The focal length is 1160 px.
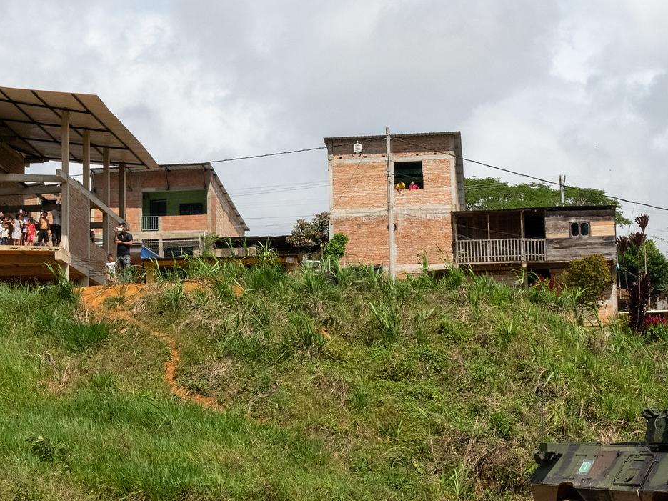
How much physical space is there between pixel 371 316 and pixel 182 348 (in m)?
3.66

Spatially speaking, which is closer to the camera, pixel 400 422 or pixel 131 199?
pixel 400 422

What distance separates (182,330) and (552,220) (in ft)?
85.3

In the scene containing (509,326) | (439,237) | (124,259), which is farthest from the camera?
(439,237)

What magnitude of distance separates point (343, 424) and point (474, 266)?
26.3 m

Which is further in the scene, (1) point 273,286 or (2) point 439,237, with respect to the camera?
(2) point 439,237

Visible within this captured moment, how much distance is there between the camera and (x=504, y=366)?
20987 mm

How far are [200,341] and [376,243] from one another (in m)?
24.2

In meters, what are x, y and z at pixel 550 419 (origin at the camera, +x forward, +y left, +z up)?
(19.52, -3.54, -2.78)

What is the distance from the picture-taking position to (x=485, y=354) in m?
21.4

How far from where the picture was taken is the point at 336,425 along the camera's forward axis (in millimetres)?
18855

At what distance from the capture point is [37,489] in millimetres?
12965

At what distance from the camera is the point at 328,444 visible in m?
18.3

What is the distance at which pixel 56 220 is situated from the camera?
1249 inches

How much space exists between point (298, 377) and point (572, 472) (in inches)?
307

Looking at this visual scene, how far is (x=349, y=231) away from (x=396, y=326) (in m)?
23.6

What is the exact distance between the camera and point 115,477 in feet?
49.3

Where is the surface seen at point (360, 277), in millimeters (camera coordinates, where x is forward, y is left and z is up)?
(24197, -534, -564)

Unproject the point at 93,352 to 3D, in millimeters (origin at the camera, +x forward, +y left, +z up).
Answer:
(21356, 4480, -1901)

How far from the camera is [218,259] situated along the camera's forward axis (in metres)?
24.4

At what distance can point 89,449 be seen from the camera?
15986 mm

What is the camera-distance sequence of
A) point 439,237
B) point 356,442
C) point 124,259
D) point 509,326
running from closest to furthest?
point 356,442, point 509,326, point 124,259, point 439,237

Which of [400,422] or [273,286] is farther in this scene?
[273,286]
